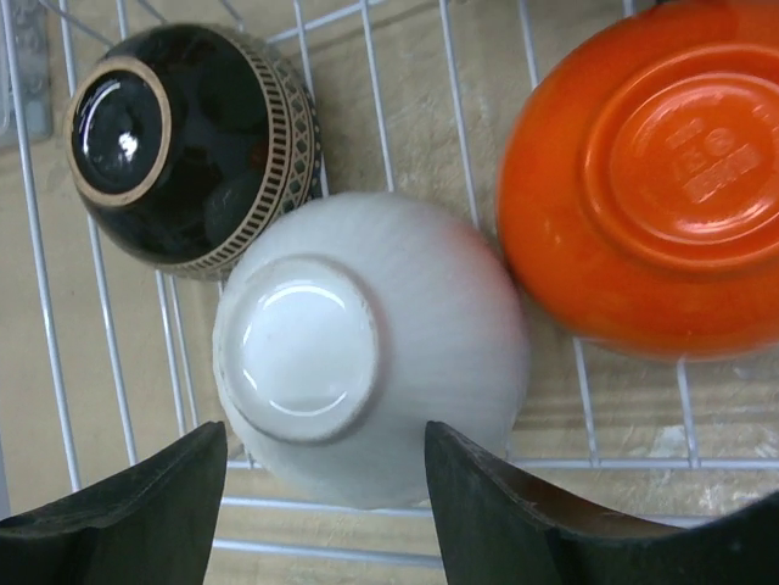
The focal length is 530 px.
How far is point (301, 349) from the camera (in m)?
0.156
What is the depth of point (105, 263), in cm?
31.9
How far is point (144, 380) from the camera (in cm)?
31.1
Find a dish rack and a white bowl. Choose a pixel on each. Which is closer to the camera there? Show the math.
Dish rack: pixel (587, 450), depth: about 20.8 cm
White bowl: pixel (371, 340), depth: about 14.8 cm
Comparison: 14.8 < 20.8
Closer: white bowl
